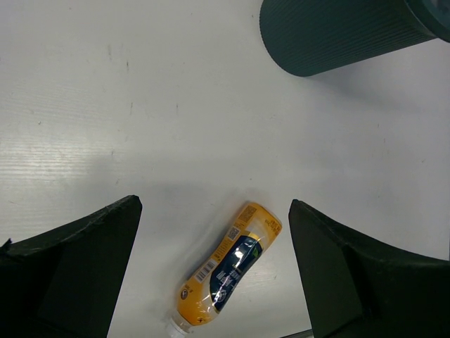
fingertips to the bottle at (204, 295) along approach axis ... 2.2 centimetres
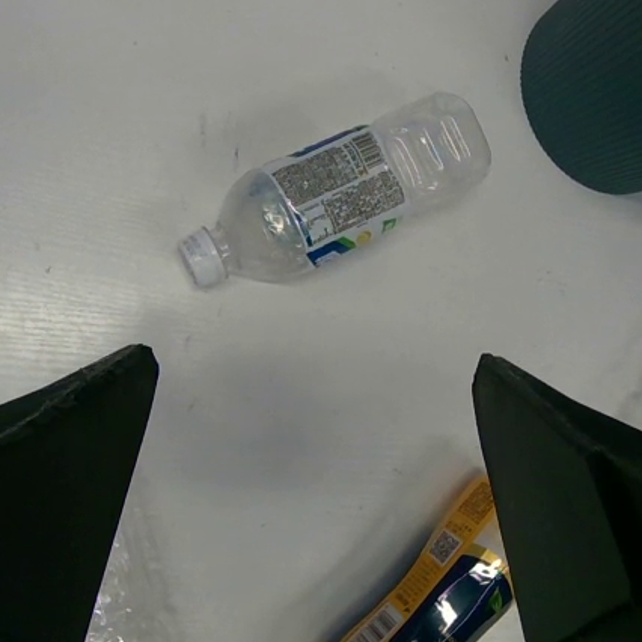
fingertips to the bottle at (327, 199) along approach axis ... 16.5 centimetres
